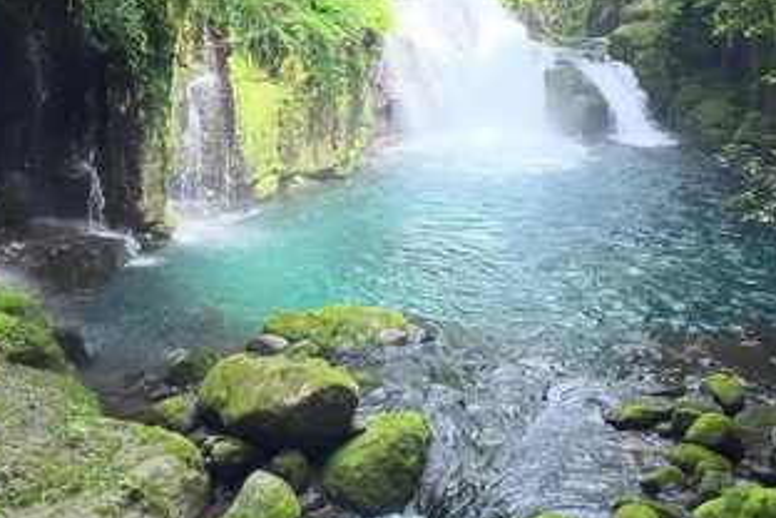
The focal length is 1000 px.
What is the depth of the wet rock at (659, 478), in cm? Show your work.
Endpoints: (640, 487), (682, 472)
Actual span ≈ 37.8 cm
Span in the image = √((682 - 640)² + (487 - 472)²) = 45 px
Distance = focal length × actual span / span in the image = 1000 × 37.8 / 45 = 840.0 cm
